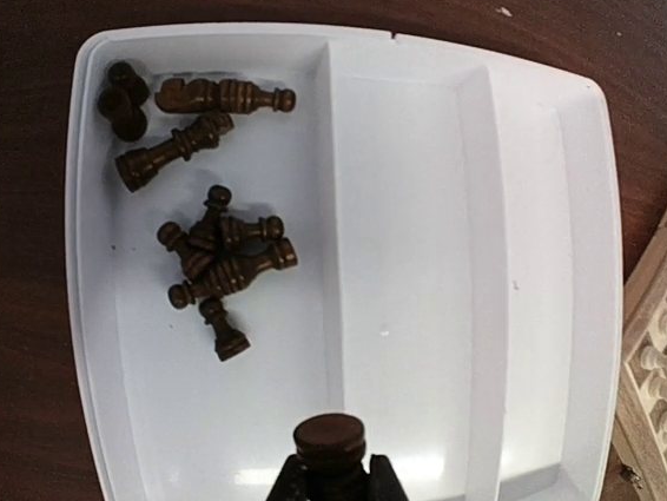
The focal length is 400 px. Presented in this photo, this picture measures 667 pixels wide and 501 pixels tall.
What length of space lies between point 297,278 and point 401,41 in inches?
4.65

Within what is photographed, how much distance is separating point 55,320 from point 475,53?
240 millimetres

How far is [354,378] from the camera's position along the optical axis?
0.612ft

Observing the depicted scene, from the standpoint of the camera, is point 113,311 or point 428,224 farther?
point 428,224

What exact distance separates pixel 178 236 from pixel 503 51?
0.221 meters

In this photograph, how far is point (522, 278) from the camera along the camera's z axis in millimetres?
209

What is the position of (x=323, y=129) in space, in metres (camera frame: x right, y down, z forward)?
(-0.005, -0.055, 0.174)

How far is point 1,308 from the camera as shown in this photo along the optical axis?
152mm

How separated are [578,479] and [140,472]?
262mm

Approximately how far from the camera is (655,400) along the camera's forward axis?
21.3cm

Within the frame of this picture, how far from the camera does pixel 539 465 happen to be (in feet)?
0.691

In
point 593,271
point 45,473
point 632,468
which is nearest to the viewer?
point 45,473

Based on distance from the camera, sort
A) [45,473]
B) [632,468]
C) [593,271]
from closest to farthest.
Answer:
[45,473], [593,271], [632,468]

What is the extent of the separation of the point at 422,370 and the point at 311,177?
0.366 feet

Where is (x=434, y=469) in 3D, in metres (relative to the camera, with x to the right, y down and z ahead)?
(0.057, 0.122, 0.194)

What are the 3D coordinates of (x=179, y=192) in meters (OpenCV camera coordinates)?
(-0.070, -0.027, 0.171)

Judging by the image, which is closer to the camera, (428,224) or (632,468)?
(428,224)

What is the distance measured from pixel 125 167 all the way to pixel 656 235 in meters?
0.354

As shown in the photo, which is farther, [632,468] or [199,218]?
[632,468]

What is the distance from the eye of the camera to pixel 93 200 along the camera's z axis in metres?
0.142

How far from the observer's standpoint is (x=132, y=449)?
158mm

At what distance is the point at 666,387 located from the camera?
0.199m

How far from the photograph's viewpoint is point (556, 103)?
210 millimetres
